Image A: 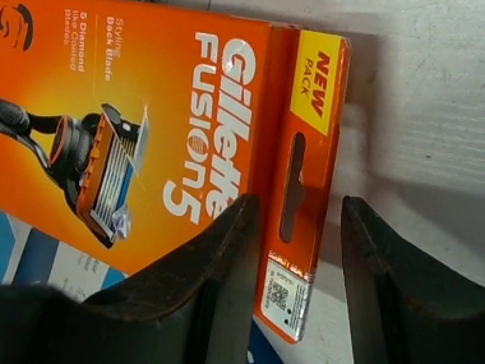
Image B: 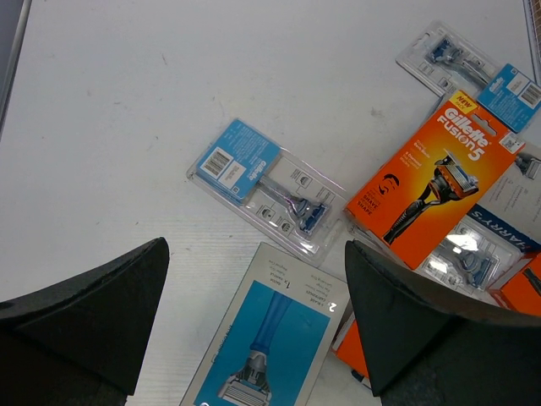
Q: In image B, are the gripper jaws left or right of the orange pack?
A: left
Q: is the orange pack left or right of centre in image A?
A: left
